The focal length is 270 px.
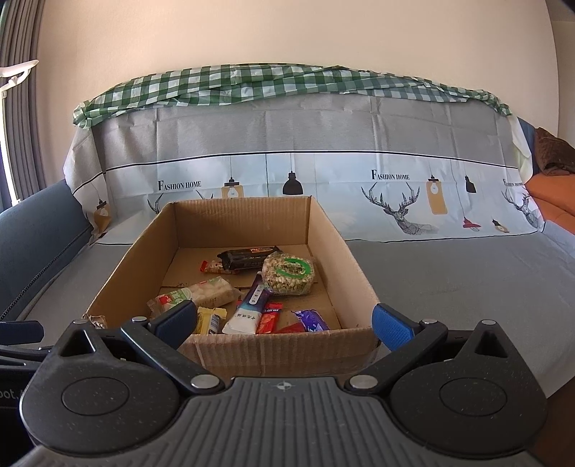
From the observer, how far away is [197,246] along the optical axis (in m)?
0.527

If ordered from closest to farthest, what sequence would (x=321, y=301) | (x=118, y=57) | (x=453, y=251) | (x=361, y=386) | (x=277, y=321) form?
1. (x=361, y=386)
2. (x=277, y=321)
3. (x=321, y=301)
4. (x=453, y=251)
5. (x=118, y=57)

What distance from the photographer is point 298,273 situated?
1.323ft

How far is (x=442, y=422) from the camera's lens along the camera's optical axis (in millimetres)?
38

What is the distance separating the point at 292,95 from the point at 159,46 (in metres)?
0.533

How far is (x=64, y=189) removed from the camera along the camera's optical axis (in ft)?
1.778

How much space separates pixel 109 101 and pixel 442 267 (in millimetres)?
994

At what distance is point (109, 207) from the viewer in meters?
0.659

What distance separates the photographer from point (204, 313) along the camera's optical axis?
13.23 inches

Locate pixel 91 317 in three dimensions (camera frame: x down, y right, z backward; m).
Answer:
(0.068, -0.172, -0.188)

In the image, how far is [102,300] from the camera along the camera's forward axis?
0.220 metres

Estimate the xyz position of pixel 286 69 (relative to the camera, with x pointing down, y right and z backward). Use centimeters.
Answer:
(-51.0, 0.6, -68.4)

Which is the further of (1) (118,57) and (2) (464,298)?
(1) (118,57)

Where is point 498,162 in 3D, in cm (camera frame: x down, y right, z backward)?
(-31.6, 86.3, -79.3)

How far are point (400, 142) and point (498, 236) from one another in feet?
1.435

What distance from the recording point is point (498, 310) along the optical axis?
1.219 feet

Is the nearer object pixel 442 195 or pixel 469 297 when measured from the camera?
pixel 469 297

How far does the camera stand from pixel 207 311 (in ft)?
1.123

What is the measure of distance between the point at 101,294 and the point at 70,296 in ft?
1.003

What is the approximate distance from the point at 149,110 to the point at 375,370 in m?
0.831

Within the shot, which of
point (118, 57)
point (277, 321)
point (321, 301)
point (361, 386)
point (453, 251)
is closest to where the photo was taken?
point (361, 386)

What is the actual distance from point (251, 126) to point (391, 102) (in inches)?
17.65
